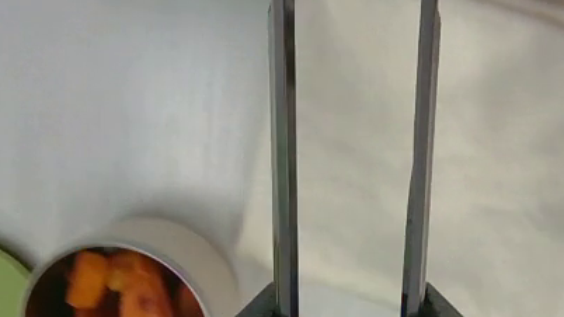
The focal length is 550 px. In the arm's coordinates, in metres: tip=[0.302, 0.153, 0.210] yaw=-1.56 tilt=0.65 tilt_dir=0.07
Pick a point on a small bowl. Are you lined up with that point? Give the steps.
Small bowl: at (192, 267)
Spot straight below the gripper: (365, 181)
Error right in the image ≈ -0.098 m
Error up in the image ≈ -0.045 m
Image right, in the arm's axes = (cos(yaw), sin(yaw)) = (cos(-1.56), sin(-1.56)) = (0.011, -1.000)
Image up, in the arm's axes = (-sin(yaw), cos(yaw)) = (1.000, 0.011)
Move = error right · image right + error up · image up = -0.098 · (0.011, -1.000) + (-0.045) · (1.000, 0.011) = (-0.046, 0.098) m
Target = tip + move = (0.302, 0.153) + (-0.046, 0.098) = (0.256, 0.251) m
Length of the move = √((-0.046)² + 0.098²) = 0.108 m
Lined up (within 0.02 m)? 0.108 ≥ 0.02, so no
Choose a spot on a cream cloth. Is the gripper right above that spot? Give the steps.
Cream cloth: at (563, 97)
Spot straight below the gripper: (365, 181)
Error right in the image ≈ 0.111 m
Error up in the image ≈ 0.050 m
Image right, in the arm's axes = (cos(yaw), sin(yaw)) = (cos(-1.56), sin(-1.56)) = (0.011, -1.000)
Image up, in the arm's axes = (-sin(yaw), cos(yaw)) = (1.000, 0.011)
Move = error right · image right + error up · image up = 0.111 · (0.011, -1.000) + 0.050 · (1.000, 0.011) = (0.051, -0.110) m
Target = tip + move = (0.302, 0.153) + (0.051, -0.110) = (0.353, 0.043) m
Length of the move = √(0.051² + (-0.110)²) = 0.121 m
Lined up (within 0.02 m)? 0.121 ≥ 0.02, so no
